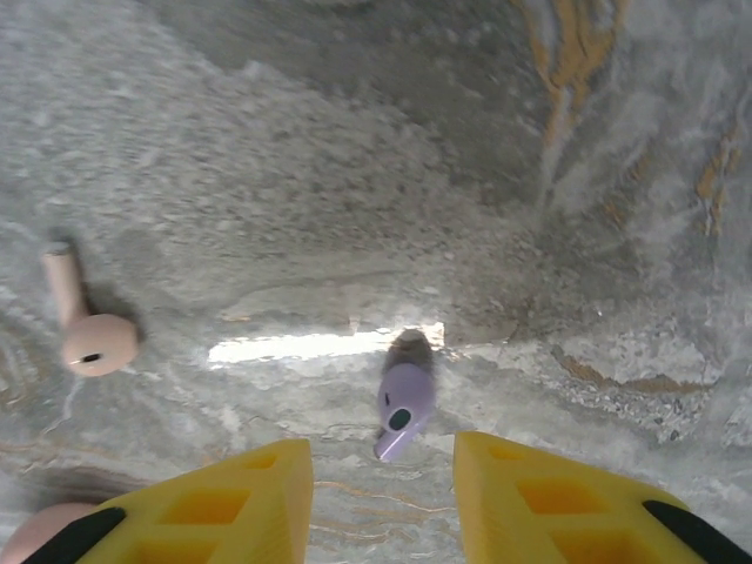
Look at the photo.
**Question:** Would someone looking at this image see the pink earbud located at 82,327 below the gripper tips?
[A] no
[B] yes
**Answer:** [A] no

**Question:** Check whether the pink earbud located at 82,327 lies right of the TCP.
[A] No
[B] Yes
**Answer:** [A] No

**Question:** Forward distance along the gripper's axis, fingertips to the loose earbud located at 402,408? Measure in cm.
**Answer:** 1.6 centimetres

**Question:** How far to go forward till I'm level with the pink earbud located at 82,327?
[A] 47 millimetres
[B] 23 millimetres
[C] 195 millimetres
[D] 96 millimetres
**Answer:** [B] 23 millimetres

